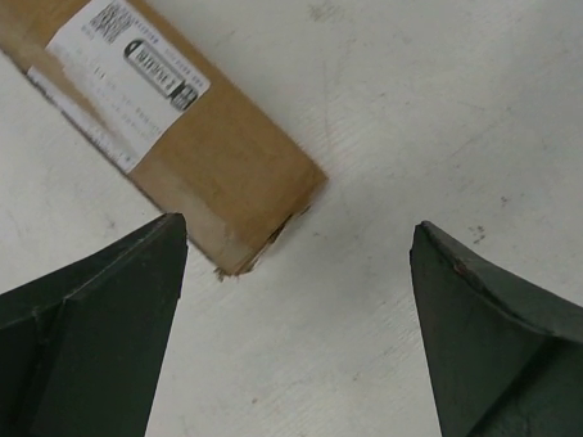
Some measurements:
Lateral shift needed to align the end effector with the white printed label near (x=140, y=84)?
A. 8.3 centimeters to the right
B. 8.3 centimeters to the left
B
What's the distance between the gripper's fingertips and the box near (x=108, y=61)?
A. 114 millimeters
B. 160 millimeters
B
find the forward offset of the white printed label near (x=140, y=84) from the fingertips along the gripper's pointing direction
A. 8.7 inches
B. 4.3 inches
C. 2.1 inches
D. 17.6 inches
B
